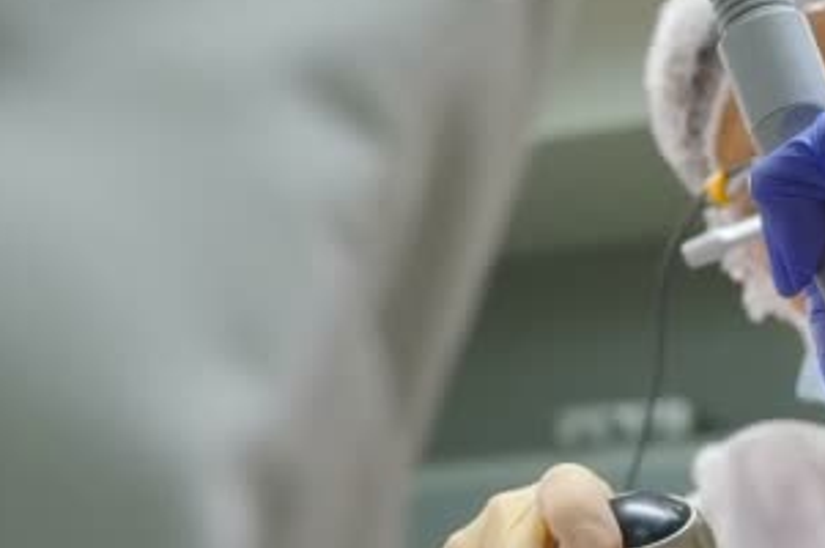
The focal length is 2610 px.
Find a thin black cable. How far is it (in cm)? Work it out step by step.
Position in the image: (661, 332)
Edge pixels: (631, 489), (694, 195)
Apparent size = √((694 - 631)² + (489 - 195)²) = 301 px
True size ≈ 14.9 cm
Distance = focal length × true size / apparent size = 2610 × 14.9 / 301 = 129.2 cm
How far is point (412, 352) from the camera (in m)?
0.59
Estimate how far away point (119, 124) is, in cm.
56.4
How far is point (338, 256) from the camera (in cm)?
56.7
